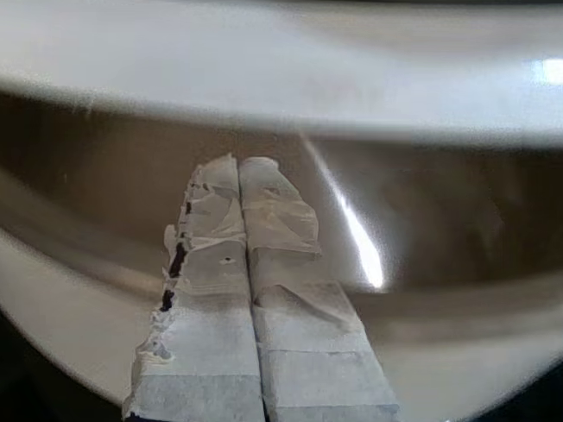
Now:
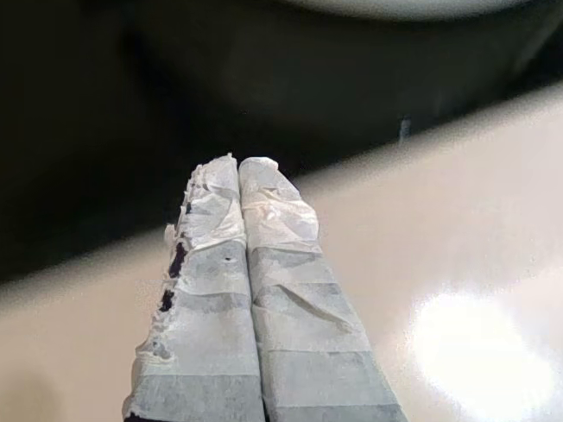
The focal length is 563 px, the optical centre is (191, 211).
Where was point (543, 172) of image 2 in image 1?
out of view
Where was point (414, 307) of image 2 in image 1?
out of view
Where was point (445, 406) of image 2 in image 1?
out of view
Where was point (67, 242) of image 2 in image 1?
out of view
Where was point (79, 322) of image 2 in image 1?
out of view
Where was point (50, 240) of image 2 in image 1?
out of view
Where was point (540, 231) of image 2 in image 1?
out of view
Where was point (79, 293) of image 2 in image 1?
out of view
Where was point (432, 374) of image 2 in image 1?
out of view
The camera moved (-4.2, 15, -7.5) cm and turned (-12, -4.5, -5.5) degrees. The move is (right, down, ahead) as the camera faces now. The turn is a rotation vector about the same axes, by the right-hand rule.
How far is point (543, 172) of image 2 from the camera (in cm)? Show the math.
Match in image 1: out of view, so can't triangulate
Estimated depth ~ 28.6 cm
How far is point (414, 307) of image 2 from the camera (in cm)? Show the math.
Match in image 1: out of view, so can't triangulate
Estimated depth ~ 24.7 cm
